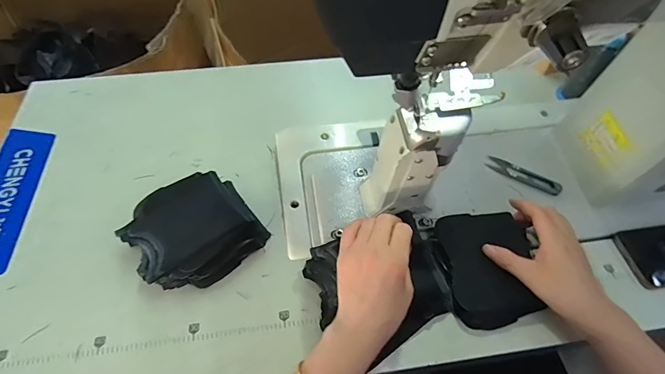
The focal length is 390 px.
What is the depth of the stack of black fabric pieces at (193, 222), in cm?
47.0
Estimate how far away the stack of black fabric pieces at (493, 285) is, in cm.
45.1
